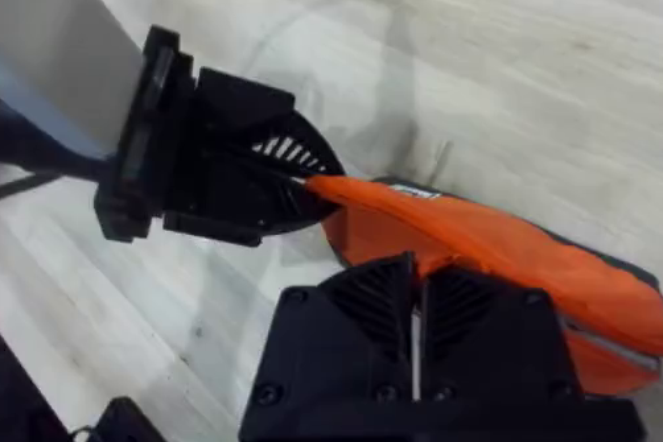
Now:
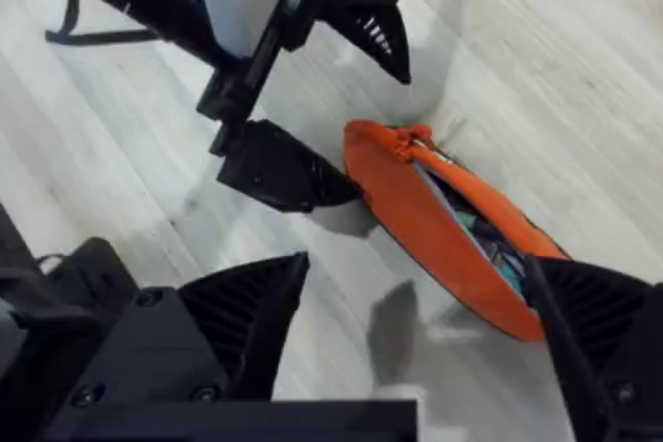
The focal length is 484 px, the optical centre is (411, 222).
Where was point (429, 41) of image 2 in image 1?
[385, 73]
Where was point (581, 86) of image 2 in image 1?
[573, 51]
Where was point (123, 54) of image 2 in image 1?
hidden
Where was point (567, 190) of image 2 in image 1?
[599, 178]
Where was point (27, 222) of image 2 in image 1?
[59, 399]
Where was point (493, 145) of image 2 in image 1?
[491, 158]
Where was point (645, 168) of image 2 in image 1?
out of view
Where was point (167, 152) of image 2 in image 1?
[164, 285]
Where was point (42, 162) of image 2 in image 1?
[63, 333]
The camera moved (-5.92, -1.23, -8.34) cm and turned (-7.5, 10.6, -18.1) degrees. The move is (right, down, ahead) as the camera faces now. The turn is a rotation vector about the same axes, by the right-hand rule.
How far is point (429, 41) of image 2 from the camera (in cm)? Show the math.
Match in image 1: (385, 73)
Lens distortion: small
Corrected for the turn = (385, 73) rotated by (7.5, -10.6, 18.1) degrees = (353, -18)
Shift in x = 353 - 429 = -76 px
Pixels from centre = 353 - 411 = -58 px
Depth = (focal length × move right - pixels from centre × move ahead) / shift = (484 × (-5.92) - (-58) × (-8.34)) / (-76) = (-2865.28 - 483.72) / (-76) = -3349 / (-76) = 44.1 cm
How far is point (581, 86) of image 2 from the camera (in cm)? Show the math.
Match in image 1: (573, 51)
Lens distortion: small
Corrected for the turn = (573, 51) rotated by (7.5, -10.6, 18.1) degrees = (539, 34)
Shift in y = 34 - 86 = -52 px
Pixels from centre = 34 - 222 = -188 px
Depth = (focal length × move down - pixels from centre × move ahead) / shift = (484 × (-1.23) - (-188) × (-8.34)) / (-52) = (-595.32 - 1567.92) / (-52) = -2163.24 / (-52) = 41.6 cm
